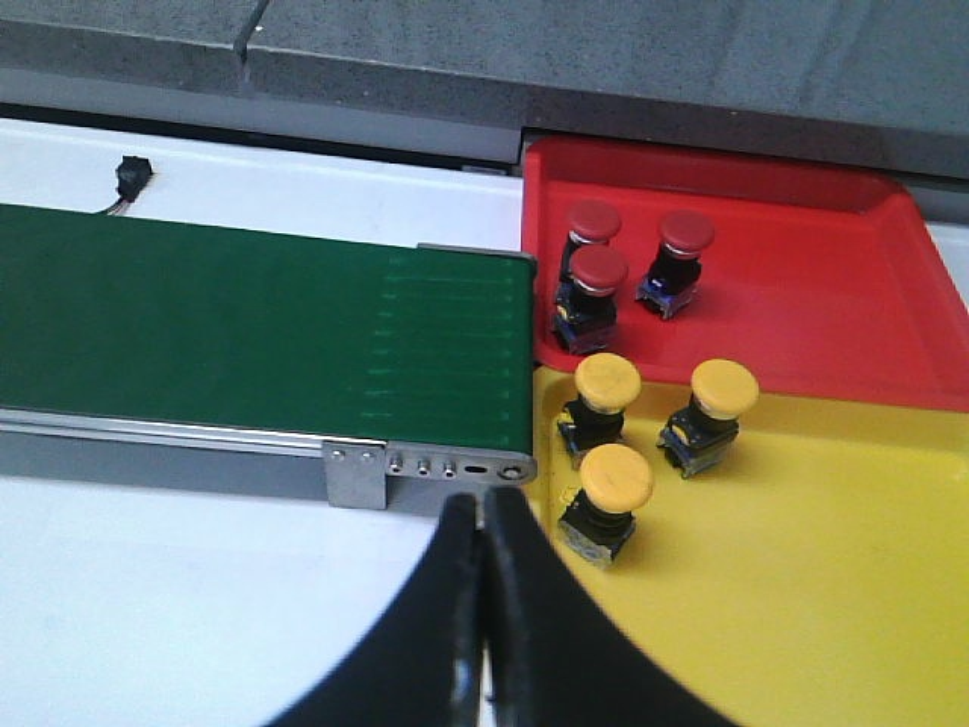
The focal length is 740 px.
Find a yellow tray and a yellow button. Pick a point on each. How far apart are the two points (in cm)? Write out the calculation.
Yellow tray: at (792, 579), depth: about 43.3 cm
Yellow button: at (613, 470), depth: about 38.4 cm
Difference in the image plane: about 13.2 cm
Depth difference = 43.3 - 38.4 = 4.9 cm
Distance = sqrt(difference in the image plane^2 + depth difference^2) = sqrt(13.2^2 + 4.9^2) = 14.1 cm
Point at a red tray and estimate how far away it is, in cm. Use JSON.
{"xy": [828, 294], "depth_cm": 58.8}
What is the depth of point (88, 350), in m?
0.408
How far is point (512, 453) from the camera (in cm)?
39.1
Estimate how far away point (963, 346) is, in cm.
52.5
